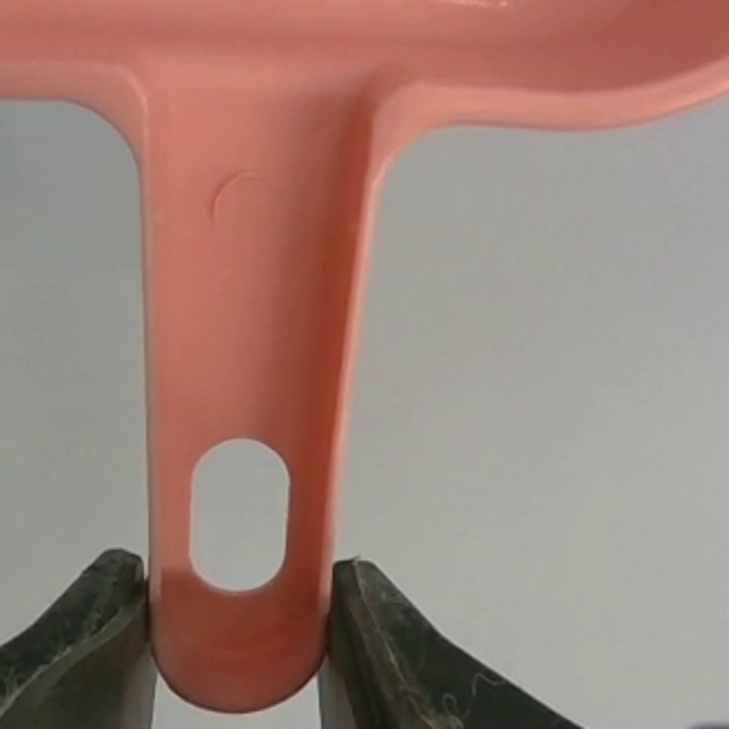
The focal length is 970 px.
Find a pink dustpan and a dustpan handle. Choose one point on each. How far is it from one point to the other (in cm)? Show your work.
Pink dustpan: pixel (23, 1), depth ≈ 13.1 cm
Dustpan handle: pixel (258, 171), depth ≈ 11.1 cm
Gap in the image plane ≈ 4.3 cm
Depth gap = 13.1 - 11.1 = 2.0 cm
Straight-line distance = √(gap in the image plane² + depth gap²) = √(4.3² + 2.0²) = 4.7 cm
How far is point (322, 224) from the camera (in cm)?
11.3
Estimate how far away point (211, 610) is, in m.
0.13
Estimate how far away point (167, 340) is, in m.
0.12
